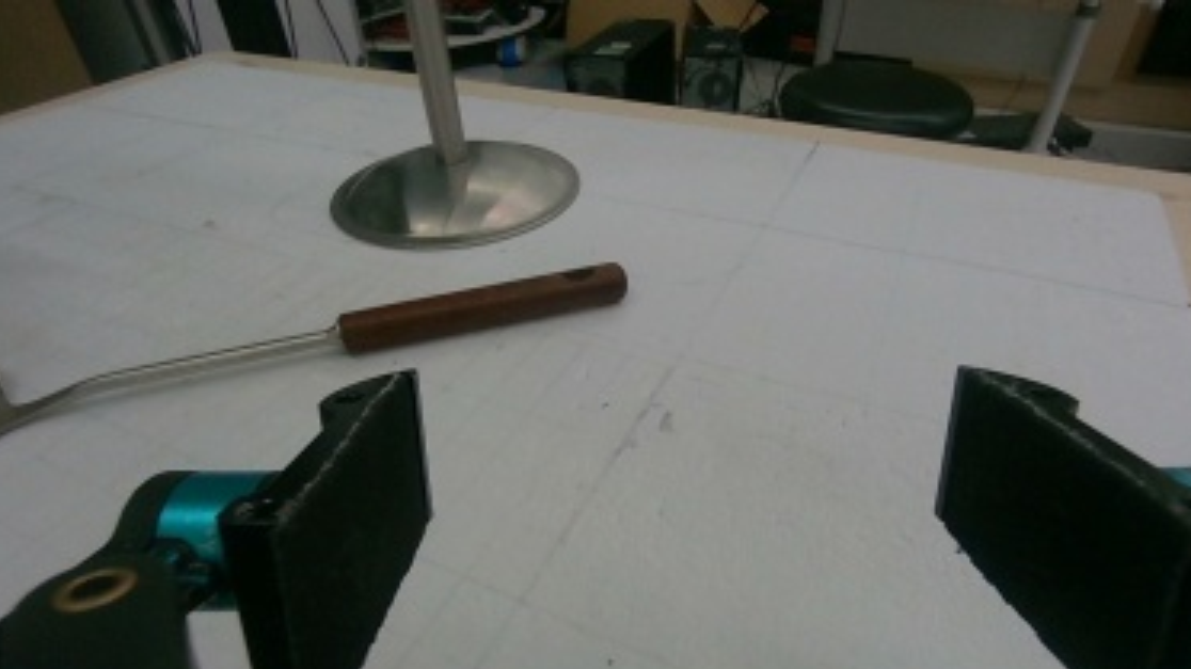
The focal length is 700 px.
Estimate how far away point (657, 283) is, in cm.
33.3
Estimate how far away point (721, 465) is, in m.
0.242
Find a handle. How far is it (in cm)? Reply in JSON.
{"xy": [469, 312], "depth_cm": 29.9}
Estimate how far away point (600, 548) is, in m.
0.216
